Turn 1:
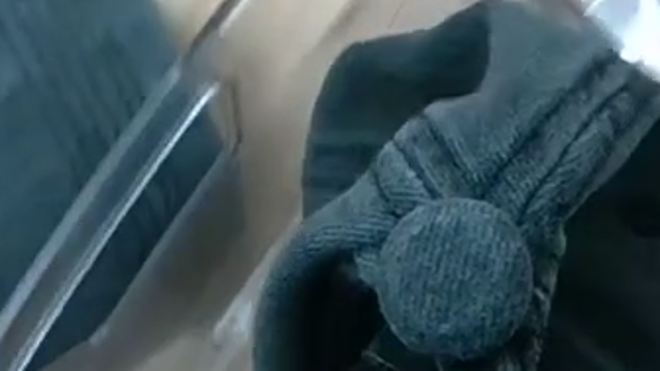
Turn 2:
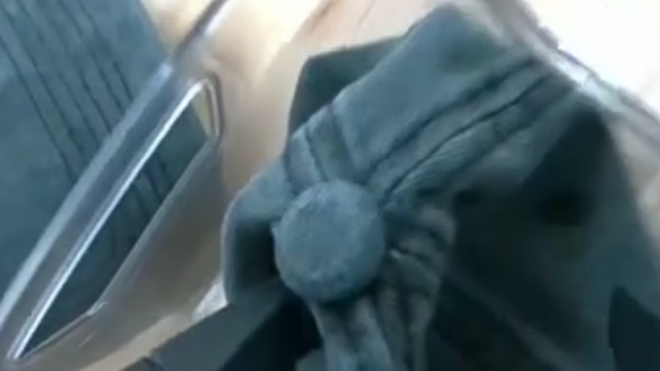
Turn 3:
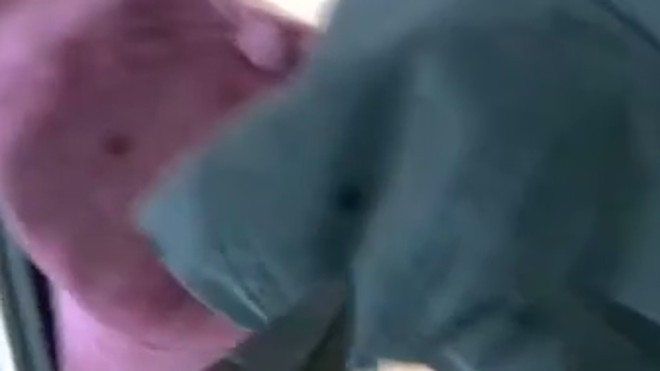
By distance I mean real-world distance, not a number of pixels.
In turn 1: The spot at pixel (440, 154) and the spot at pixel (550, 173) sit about 16 mm from each other.
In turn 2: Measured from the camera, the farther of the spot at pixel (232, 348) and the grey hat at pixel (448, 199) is the grey hat at pixel (448, 199).
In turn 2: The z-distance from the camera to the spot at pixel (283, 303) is 97 mm.
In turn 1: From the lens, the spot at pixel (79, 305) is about 193 mm away.
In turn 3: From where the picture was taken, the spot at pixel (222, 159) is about 184 mm away.
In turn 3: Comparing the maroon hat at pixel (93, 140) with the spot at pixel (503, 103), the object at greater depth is the maroon hat at pixel (93, 140).
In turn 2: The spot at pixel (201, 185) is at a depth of 220 mm.
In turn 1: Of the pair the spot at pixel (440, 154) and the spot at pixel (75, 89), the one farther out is the spot at pixel (75, 89).
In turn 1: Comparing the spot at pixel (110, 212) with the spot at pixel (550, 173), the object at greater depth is the spot at pixel (110, 212).
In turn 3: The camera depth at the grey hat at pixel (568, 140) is 157 mm.
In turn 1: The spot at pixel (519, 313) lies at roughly 77 mm from the camera.
